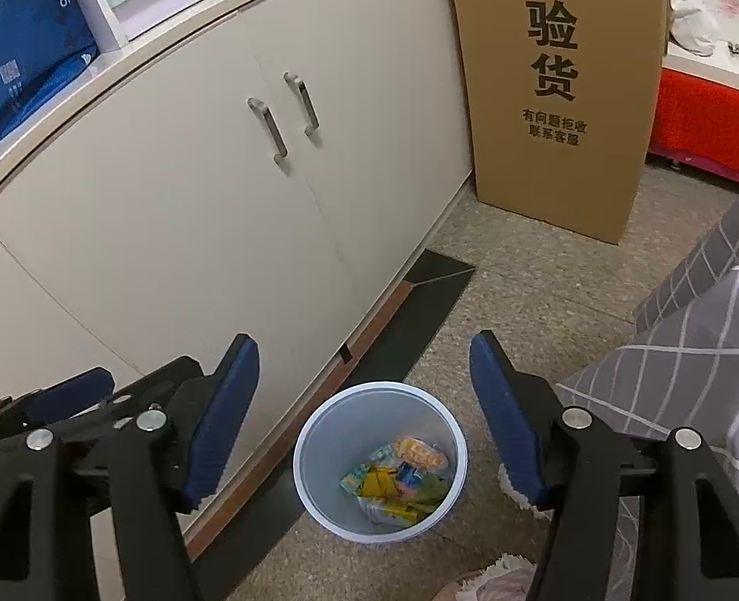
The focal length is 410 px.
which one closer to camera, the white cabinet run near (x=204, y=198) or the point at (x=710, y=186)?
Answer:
The white cabinet run near (x=204, y=198) is in front.
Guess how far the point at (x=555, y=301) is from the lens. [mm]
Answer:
I'd estimate 891 millimetres.
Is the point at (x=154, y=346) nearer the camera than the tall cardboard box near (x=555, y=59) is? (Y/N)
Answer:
Y.
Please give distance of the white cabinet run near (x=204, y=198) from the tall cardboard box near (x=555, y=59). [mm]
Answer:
I get 697 millimetres.
